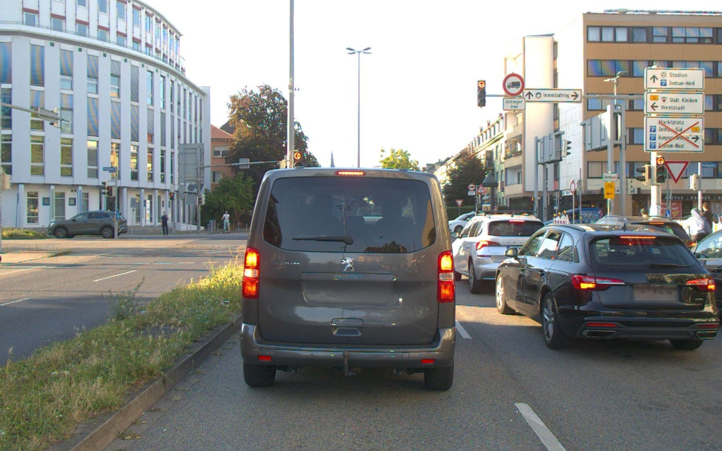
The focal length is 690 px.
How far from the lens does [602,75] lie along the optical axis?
59.2 meters

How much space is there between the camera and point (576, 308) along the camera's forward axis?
294 inches

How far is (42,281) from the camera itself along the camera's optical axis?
16513mm

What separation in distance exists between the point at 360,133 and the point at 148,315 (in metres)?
47.6

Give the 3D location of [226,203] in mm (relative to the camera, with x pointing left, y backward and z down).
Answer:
(15257, -78171, -2408)

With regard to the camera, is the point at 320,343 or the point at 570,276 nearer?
the point at 320,343

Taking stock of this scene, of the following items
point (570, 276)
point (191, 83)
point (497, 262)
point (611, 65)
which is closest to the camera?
point (570, 276)

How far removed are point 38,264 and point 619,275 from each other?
1990 cm

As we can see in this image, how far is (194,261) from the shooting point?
866 inches

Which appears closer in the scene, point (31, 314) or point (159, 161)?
point (31, 314)

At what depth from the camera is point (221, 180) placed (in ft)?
263

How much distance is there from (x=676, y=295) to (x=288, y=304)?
4264mm

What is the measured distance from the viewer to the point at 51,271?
19500 mm

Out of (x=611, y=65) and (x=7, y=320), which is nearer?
(x=7, y=320)

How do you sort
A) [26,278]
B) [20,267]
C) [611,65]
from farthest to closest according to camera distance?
[611,65], [20,267], [26,278]

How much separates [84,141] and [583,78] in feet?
144

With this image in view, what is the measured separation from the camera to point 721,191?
59767 mm

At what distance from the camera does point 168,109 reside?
7138cm

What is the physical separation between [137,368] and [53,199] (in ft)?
191

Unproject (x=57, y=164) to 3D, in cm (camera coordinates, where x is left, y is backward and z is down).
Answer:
(2575, -5882, -492)

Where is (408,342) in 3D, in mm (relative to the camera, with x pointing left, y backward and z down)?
(-387, -5599, 905)

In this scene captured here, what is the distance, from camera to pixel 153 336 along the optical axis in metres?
6.82

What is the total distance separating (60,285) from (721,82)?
60.0 metres
